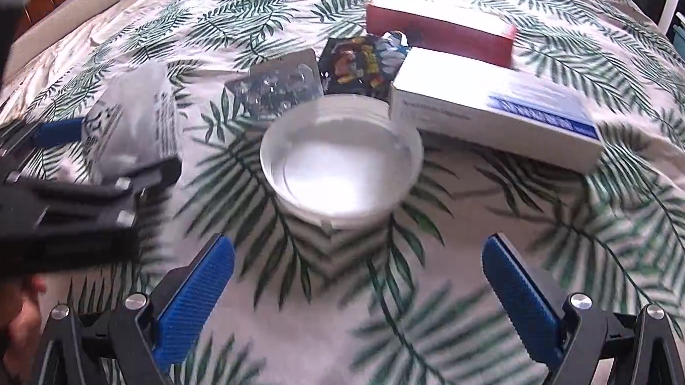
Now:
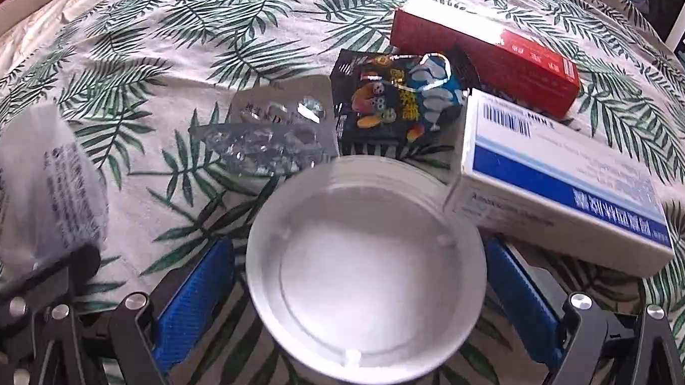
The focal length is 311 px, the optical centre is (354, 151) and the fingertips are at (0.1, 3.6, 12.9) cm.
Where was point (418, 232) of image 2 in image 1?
[381, 143]
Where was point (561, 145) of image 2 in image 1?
[483, 74]
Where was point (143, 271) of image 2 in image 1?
[187, 185]
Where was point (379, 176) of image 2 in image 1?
[350, 108]
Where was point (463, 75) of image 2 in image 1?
[416, 43]
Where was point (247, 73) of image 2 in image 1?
[261, 62]
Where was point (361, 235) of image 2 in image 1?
[341, 148]
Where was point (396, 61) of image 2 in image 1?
[366, 39]
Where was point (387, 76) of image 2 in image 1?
[359, 49]
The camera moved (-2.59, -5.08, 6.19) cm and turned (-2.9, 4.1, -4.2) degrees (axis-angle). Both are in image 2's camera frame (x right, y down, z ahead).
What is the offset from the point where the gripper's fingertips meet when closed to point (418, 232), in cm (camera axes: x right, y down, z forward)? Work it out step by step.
Match in image 1: (381, 143)
Lens distortion: small
Without the rotation = (381, 143) rotated by (2.9, -4.1, 4.2) degrees = (360, 128)
Disparity in y = 128 - 232 = -104 px
Pixels from centre = 128 - 151 = -23 px
Depth = (focal length * move down - pixels from centre * move ahead) / disparity = (311 * (-5.08) - (-23) * 6.19) / (-104) = (-1579.88 - (-142.37)) / (-104) = -1437.51 / (-104) = 13.8 cm
Right of the camera = (x - centre x) * depth / focal length = (418 - 354) * 13.8 / 311 = 2.8 cm
Down from the camera = (y - centre y) * depth / focal length = (232 - 151) * 13.8 / 311 = 3.6 cm
Offset = (right, down, depth) - fingertips = (2.8, 3.6, 13.8) - (0.1, 3.6, 12.9) = (2.7, 0.0, 0.9) cm
Is that point where the fingertips would close? maybe
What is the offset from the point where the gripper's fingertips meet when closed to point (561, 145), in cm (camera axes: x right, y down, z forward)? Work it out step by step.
Match in image 1: (483, 74)
Lens distortion: too large to triangulate
Estimated depth ~ 12.3 cm
Right of the camera ~ 9.8 cm
Down from the camera ~ -0.3 cm
Offset = (right, down, depth) - fingertips = (9.8, -0.3, 12.3) - (0.1, 3.6, 12.9) = (9.7, -3.9, -0.6) cm
Is that point where the fingertips would close? no
